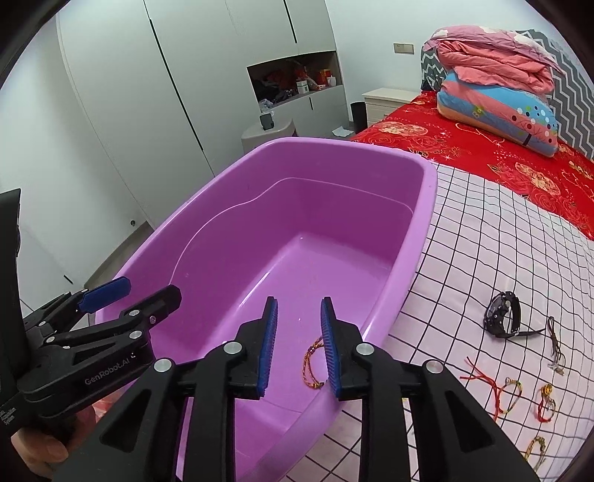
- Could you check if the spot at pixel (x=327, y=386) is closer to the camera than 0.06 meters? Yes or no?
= no
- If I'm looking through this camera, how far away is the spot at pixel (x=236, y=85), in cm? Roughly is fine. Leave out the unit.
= 114
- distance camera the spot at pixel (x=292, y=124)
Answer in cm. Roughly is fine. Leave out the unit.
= 115
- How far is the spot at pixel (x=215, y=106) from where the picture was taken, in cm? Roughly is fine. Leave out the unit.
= 113
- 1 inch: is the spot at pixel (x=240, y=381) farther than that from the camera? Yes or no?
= yes
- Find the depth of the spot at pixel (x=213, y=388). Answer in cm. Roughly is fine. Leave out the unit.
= 6
